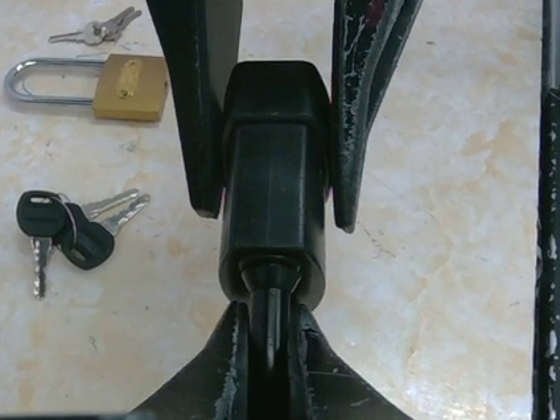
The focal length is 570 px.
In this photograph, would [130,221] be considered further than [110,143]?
No

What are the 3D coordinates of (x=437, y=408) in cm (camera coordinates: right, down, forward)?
(8.0, 10.1, 28.5)

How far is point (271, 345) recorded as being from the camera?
0.377 feet

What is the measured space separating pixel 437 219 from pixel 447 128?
0.079 meters

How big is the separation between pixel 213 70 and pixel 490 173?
11.27 inches

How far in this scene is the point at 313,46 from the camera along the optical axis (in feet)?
1.468

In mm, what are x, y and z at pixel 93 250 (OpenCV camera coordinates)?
(-107, 23, 322)

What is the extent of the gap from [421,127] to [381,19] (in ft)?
0.938

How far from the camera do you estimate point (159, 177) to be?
1.206ft

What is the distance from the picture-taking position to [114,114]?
1.273 feet

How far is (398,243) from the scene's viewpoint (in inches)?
13.52

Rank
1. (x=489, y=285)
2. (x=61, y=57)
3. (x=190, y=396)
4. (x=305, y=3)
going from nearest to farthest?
(x=190, y=396) < (x=489, y=285) < (x=61, y=57) < (x=305, y=3)

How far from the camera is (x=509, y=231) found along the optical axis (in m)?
0.352

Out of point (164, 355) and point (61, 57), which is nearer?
point (164, 355)

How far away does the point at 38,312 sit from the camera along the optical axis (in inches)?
12.14

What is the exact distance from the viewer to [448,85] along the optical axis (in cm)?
42.8

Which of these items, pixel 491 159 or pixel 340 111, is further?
pixel 491 159

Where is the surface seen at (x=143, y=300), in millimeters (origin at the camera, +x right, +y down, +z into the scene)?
(-77, 51, 315)

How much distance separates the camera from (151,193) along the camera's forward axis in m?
0.359

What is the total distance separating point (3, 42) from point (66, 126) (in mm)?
109

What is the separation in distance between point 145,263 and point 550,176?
26.5cm

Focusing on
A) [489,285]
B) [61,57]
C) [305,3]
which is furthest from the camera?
[305,3]

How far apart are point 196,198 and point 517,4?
17.30 inches
